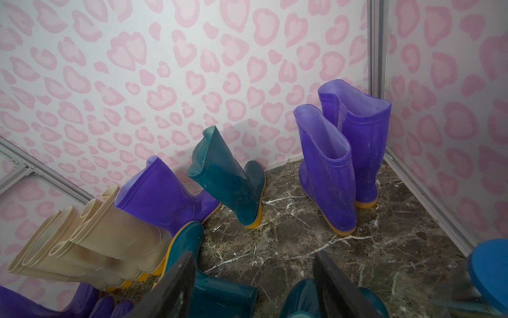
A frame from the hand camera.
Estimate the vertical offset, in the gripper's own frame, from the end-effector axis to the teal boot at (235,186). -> Go 17.2 cm down.
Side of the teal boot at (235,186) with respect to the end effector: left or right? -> For the teal boot at (235,186), it's left.
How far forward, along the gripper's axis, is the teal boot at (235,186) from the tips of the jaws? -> Approx. 31.6 cm.
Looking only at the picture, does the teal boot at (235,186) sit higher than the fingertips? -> Yes.
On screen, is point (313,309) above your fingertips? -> No.
